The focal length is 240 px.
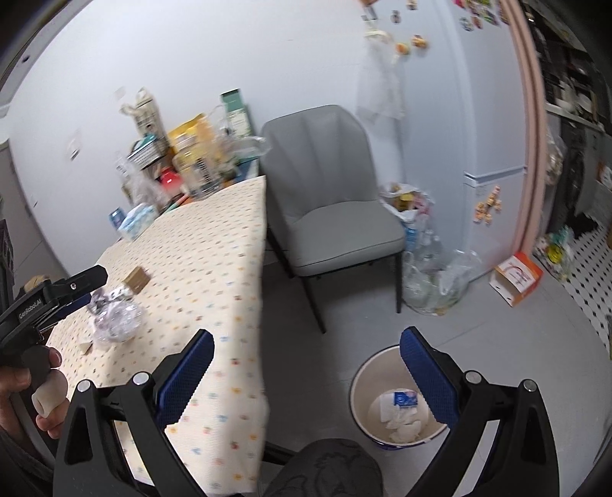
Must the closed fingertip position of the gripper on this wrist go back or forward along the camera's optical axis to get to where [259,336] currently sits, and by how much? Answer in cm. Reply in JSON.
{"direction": "forward", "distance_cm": 14.8}

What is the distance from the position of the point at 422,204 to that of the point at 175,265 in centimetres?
109.4

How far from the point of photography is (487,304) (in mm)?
879

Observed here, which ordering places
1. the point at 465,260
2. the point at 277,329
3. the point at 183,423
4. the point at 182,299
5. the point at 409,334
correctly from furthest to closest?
1. the point at 277,329
2. the point at 465,260
3. the point at 182,299
4. the point at 183,423
5. the point at 409,334

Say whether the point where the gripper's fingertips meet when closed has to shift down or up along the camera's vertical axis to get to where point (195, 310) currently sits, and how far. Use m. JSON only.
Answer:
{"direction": "down", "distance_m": 0.025}

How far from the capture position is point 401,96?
77.1 centimetres

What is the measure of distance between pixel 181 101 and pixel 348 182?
91.6 cm

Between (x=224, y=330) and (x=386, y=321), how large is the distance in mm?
925

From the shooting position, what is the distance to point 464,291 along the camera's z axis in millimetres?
901

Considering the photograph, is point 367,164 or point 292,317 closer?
point 367,164

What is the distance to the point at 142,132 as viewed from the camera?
31.56 inches

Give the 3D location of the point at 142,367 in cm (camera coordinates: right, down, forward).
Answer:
(-20.2, 12.9, 21.6)

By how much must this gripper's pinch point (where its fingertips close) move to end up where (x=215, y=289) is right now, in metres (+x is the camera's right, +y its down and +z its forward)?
(-0.122, 0.000, 0.168)

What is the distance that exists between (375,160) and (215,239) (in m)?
1.041

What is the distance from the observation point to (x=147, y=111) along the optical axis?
731 mm

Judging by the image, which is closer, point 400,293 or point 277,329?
point 400,293

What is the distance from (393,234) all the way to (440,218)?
419 millimetres

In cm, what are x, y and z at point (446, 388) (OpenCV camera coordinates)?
(4.8, 4.3, 6.2)

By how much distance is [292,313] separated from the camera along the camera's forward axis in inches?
47.92

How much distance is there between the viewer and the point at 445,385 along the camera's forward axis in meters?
0.063

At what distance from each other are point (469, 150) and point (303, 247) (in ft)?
2.398

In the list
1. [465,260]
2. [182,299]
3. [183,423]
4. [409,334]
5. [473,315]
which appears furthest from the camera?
[473,315]

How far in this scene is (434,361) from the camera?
0.245 ft

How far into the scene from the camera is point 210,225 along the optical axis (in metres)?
0.483

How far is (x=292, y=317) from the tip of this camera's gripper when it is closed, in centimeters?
109.6

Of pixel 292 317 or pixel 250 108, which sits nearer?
pixel 250 108

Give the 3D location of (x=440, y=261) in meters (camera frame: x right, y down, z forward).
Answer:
(0.654, -0.003, 1.018)
